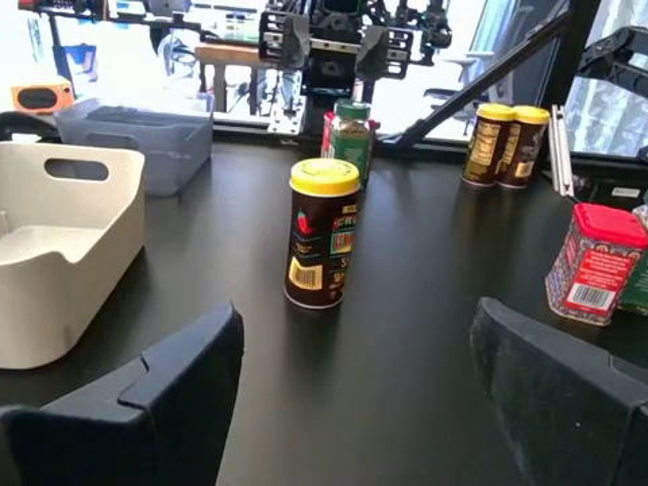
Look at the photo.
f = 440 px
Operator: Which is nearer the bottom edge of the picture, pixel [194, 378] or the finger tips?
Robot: Pixel [194, 378]
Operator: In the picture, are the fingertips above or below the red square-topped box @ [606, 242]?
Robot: Below
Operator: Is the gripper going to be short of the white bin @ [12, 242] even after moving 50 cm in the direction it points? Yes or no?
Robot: No
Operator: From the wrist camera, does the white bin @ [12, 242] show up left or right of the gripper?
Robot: left
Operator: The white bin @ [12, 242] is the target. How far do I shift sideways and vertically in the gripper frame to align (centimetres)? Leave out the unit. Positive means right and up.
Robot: [-29.8, -8.0]
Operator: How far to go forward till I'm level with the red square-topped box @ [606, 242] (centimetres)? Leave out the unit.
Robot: 21.8
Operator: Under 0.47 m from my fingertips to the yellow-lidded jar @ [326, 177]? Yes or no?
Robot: Yes
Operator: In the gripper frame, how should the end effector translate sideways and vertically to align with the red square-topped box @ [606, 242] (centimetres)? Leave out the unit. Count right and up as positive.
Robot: [21.2, -5.4]
